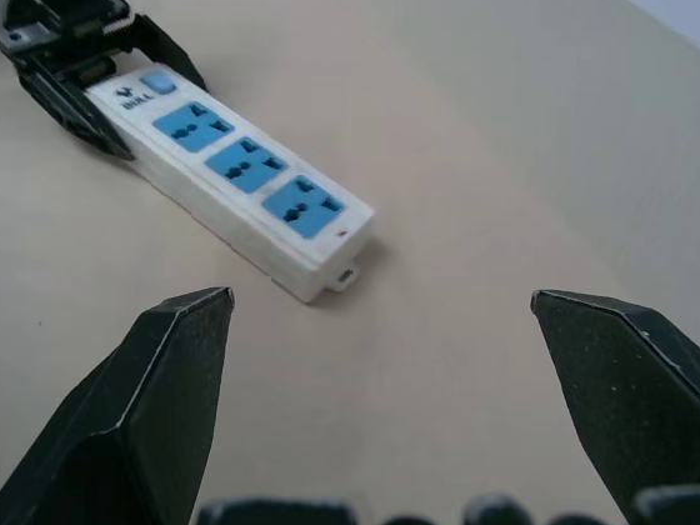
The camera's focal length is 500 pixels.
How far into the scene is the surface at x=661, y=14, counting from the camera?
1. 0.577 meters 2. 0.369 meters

1.

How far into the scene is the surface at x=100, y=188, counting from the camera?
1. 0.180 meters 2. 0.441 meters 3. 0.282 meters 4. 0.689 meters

3.

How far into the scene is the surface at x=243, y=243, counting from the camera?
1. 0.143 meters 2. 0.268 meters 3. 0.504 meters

2.

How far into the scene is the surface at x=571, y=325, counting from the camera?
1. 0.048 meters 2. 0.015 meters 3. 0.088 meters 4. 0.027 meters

3.

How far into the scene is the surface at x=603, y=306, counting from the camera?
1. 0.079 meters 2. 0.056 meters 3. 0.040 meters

1.

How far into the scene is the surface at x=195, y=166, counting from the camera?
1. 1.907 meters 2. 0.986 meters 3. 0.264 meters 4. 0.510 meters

3.

